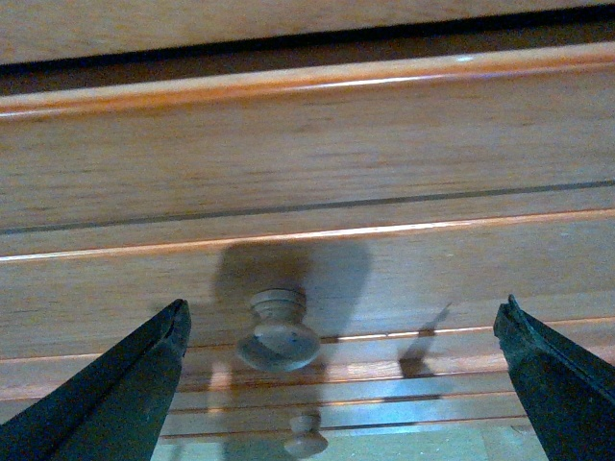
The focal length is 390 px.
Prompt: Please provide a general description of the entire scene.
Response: The photo shows a close view of the front of a wooden piece of furniture, which appears to have drawers with round knobs. Two dark gripper fingers extend into view from the lower left and lower right, and shadows fall across the wood. A pale surface is visible at the bottom edge.

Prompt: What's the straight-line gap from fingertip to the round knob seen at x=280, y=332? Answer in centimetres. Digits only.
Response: 1.6

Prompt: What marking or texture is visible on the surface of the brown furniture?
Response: Fine horizontal wood grain

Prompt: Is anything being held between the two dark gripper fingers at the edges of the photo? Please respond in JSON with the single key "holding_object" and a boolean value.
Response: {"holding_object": false}

